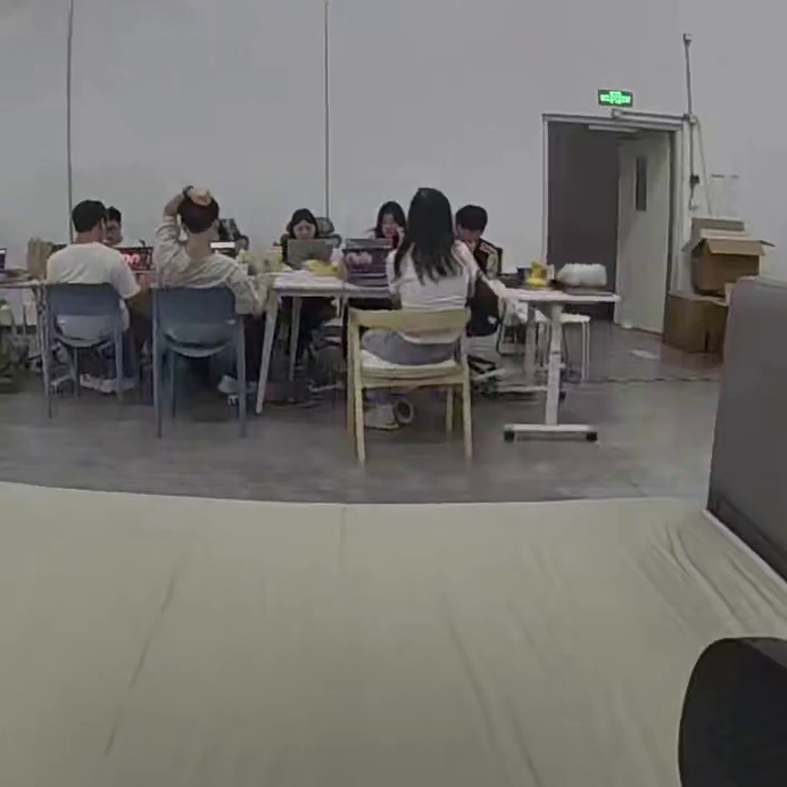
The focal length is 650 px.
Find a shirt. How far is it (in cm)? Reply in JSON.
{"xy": [177, 268], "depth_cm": 310.8}
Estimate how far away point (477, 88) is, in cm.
570.1
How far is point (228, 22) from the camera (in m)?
5.71
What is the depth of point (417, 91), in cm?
573.8
